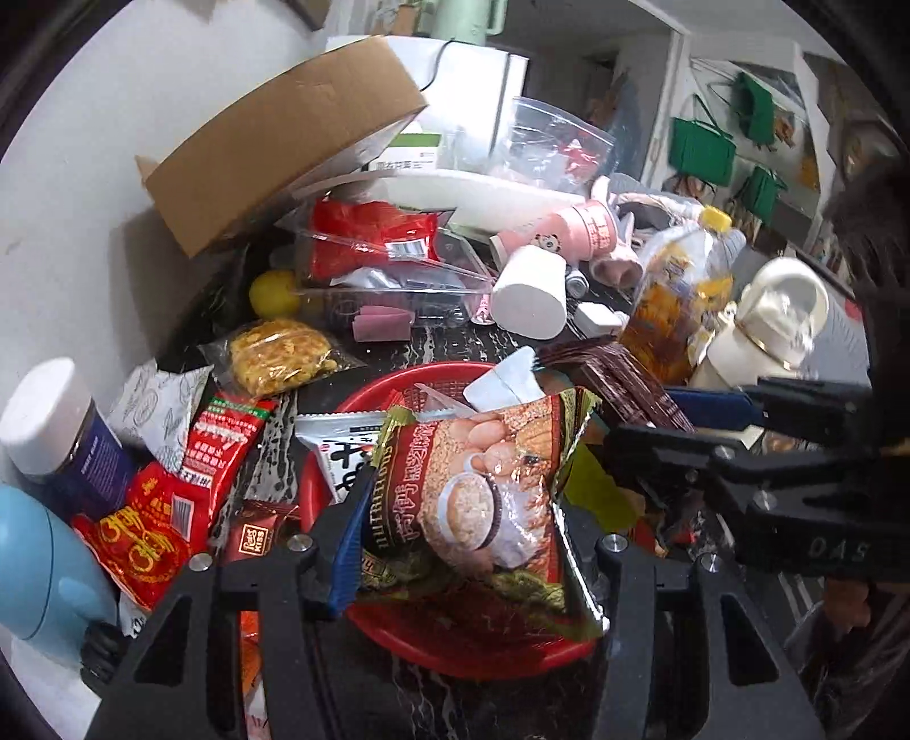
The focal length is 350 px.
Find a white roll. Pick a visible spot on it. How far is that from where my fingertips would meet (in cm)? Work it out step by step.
Where the fingertips would meet: pixel (452, 476), depth ≈ 13.1 cm
White roll: pixel (529, 291), depth ≈ 33.7 cm
Forward = object depth - fingertip depth = 33.7 - 13.1 = 20.6 cm
Right of the fingertips ≈ 7.7 cm
Down from the fingertips ≈ -12.9 cm
Total distance = sqrt(forward^2 + right^2 + down^2) = sqrt(20.6^2 + 7.7^2 + (-12.9)^2) = 25.5 cm
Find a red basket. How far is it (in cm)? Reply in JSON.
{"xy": [418, 633], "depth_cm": 10.4}
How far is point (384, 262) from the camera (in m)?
0.325
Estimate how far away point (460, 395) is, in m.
0.223
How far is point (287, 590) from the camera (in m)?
0.059
